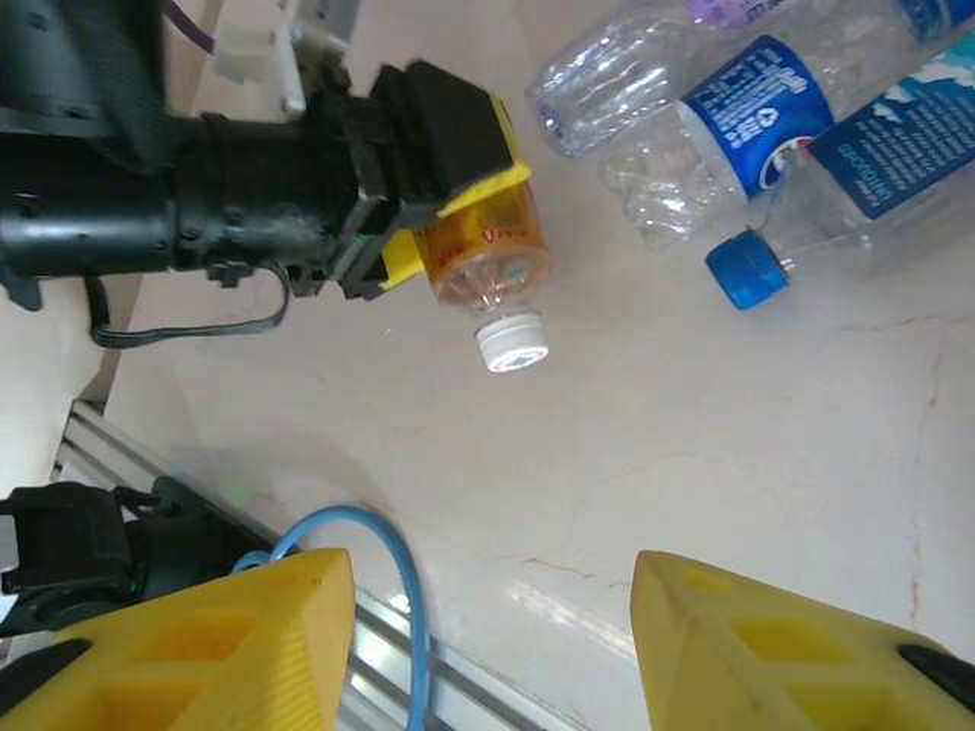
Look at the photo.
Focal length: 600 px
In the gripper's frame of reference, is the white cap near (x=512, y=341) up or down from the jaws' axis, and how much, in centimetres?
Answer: down by 3.8 centimetres
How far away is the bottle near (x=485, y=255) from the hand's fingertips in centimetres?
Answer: 18.6 centimetres
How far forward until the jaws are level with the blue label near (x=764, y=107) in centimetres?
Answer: 19.0 centimetres
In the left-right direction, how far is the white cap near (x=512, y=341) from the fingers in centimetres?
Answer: right by 0.9 centimetres
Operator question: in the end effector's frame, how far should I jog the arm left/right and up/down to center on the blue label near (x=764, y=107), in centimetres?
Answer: right by 10.8 centimetres, up by 5.8 centimetres
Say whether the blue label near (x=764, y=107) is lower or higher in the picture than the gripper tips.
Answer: higher
